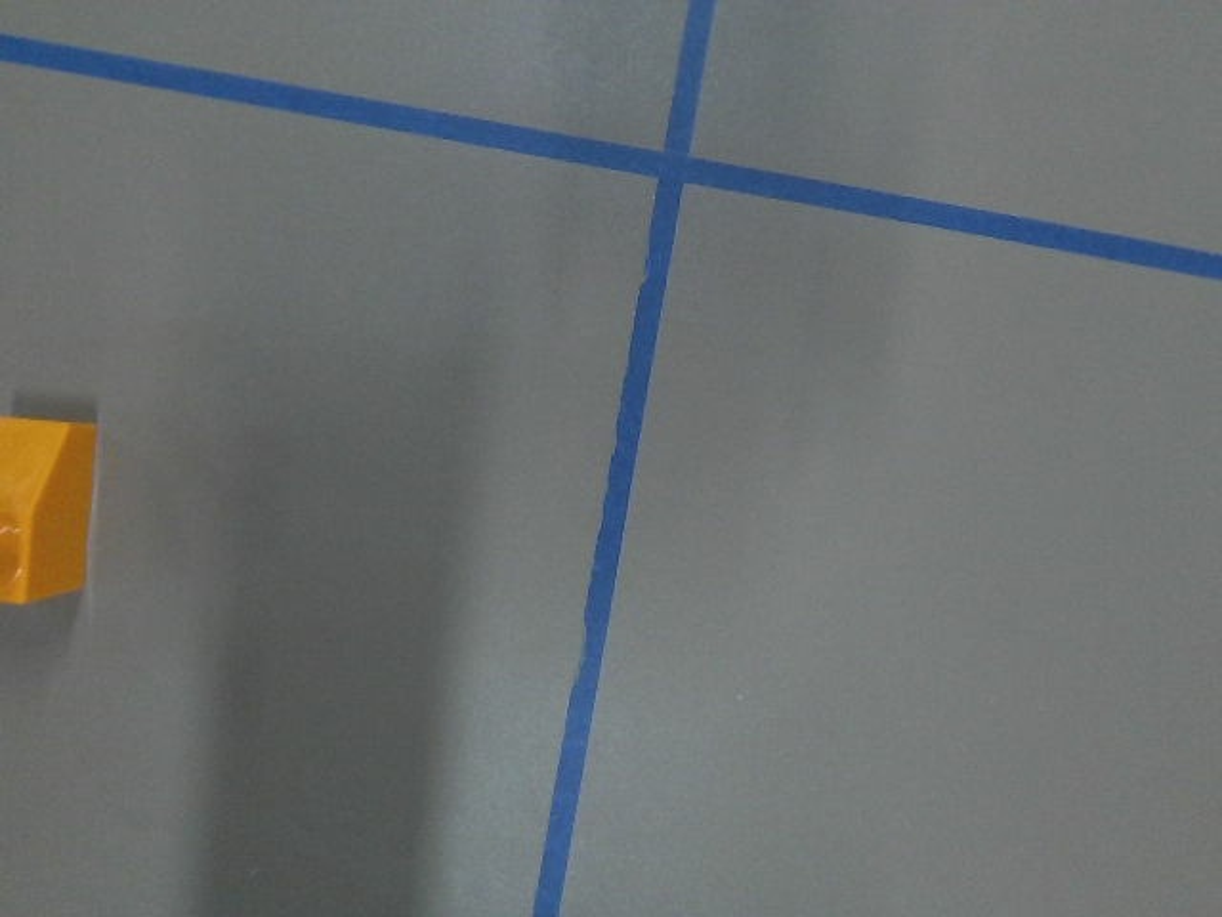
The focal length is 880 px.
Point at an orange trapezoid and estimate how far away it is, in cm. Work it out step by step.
Location: (41, 512)
Opposite edges: (48, 421), (48, 597)
Span in the image = 597 − 421 = 176 px
Actual span ≈ 6.3 cm
Distance from the camera = focal length × actual span / span in the image = 880 × 6.3 / 176 = 31.5 cm
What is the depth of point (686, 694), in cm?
34.8
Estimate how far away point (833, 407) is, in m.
0.35
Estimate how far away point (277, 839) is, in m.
0.34
